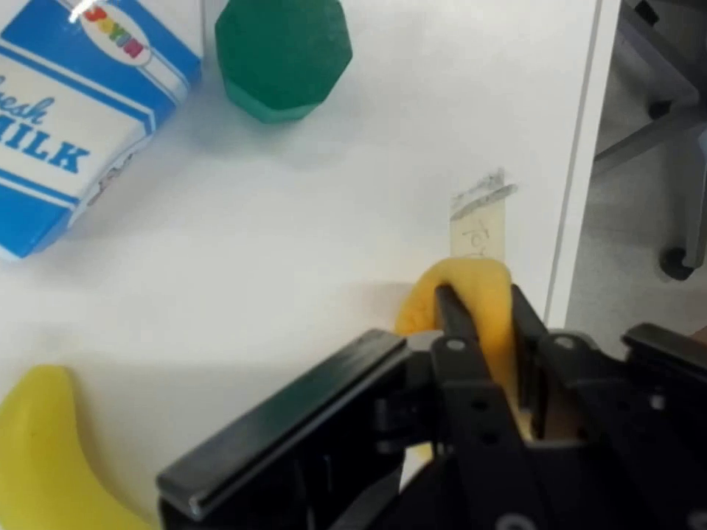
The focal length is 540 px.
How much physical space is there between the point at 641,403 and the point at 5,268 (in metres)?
0.202

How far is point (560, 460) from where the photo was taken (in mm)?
91

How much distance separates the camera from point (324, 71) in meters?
0.168

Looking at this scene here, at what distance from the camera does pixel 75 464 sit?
193 millimetres

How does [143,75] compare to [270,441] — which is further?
[143,75]

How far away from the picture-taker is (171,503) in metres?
0.082

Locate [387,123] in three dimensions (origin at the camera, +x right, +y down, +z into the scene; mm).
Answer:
(14, -57, 218)

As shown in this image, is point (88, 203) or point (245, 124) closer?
point (88, 203)

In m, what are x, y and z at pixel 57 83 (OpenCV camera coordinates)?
(-0.078, -0.048, 0.149)

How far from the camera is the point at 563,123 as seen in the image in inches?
9.19

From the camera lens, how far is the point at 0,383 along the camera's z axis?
20.3 cm

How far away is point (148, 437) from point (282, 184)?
11.2cm

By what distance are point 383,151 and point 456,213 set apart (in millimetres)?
42

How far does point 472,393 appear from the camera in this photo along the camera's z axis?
101mm

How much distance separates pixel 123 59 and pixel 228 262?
84 millimetres

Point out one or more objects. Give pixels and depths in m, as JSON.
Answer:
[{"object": "yellow banana", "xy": [46, 457], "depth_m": 0.185}, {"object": "ball", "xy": [481, 275], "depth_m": 0.161}, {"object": "milk carton", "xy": [42, 124], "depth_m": 0.149}, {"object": "green block", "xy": [282, 55], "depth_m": 0.165}]

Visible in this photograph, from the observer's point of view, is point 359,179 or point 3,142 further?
point 359,179

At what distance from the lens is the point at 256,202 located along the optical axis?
21.2cm
